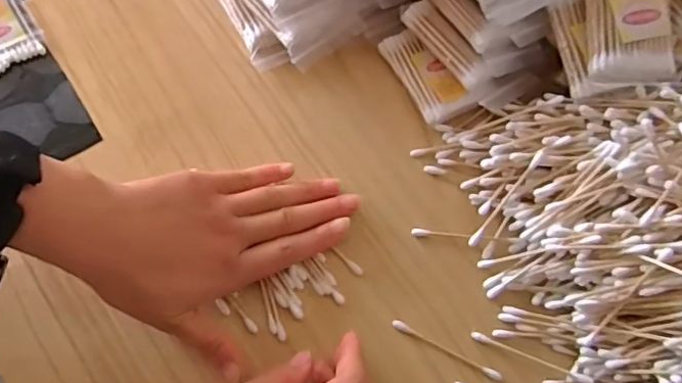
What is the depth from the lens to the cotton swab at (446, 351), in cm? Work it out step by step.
Opposite edges: (392, 322), (503, 380)
Actual size across the line of sight ≈ 7.7 cm
Size in the image = √((503 - 392)² + (380 - 322)²) = 125 px
Focal length ≈ 580 px
Distance = focal length × actual size / size in the image = 580 × 7.7 / 125 = 35.7 cm
